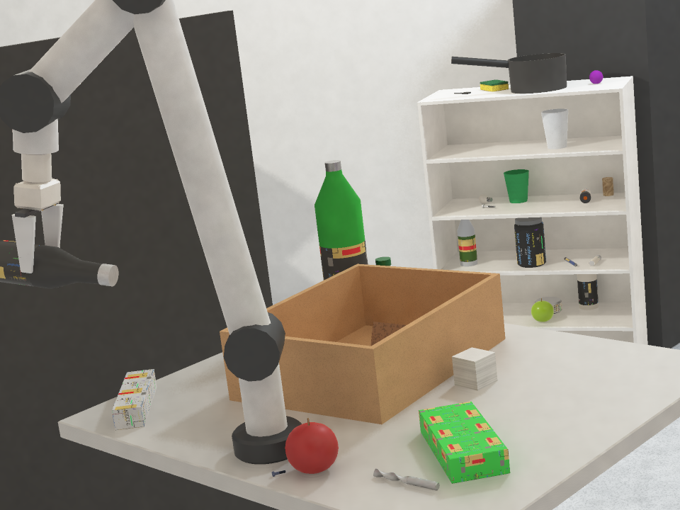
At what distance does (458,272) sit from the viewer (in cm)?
212.7

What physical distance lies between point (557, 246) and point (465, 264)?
1.030ft

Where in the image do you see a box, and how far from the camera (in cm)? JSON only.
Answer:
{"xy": [464, 442], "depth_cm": 162.4}

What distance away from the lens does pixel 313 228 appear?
4.817 meters

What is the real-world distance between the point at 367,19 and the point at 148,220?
232.2 centimetres

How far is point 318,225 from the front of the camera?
227.0cm

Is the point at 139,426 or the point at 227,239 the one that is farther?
the point at 139,426

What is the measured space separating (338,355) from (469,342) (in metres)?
0.291

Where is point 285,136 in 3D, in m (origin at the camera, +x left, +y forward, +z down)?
(0.213, 4.749, -0.467)

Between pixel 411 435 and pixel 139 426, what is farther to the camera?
pixel 139 426

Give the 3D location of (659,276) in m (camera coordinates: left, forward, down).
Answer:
(-1.006, 3.803, 0.068)

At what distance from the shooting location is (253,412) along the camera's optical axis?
172.0 cm

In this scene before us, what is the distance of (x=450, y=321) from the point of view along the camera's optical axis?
1959 mm

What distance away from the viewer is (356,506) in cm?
155.6

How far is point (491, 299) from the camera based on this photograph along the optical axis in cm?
206.9

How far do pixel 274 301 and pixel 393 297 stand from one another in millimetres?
2771

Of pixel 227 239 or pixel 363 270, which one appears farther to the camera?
pixel 363 270

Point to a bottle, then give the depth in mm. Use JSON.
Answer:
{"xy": [53, 268], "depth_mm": 1675}

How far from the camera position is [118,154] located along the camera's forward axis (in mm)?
2319
